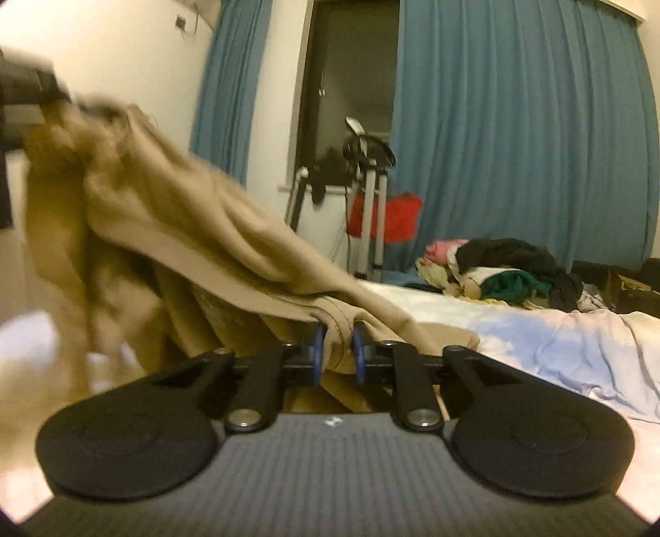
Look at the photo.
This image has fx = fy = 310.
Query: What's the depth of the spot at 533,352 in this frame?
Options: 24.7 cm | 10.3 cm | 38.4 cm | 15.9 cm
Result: 38.4 cm
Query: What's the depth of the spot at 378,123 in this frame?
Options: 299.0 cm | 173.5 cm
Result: 173.5 cm
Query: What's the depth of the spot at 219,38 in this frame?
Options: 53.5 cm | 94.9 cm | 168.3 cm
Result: 168.3 cm
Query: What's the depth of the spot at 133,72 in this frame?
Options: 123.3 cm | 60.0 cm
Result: 123.3 cm
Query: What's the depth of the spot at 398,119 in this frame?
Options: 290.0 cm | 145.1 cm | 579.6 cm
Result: 145.1 cm
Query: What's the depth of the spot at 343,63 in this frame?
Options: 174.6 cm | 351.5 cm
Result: 174.6 cm
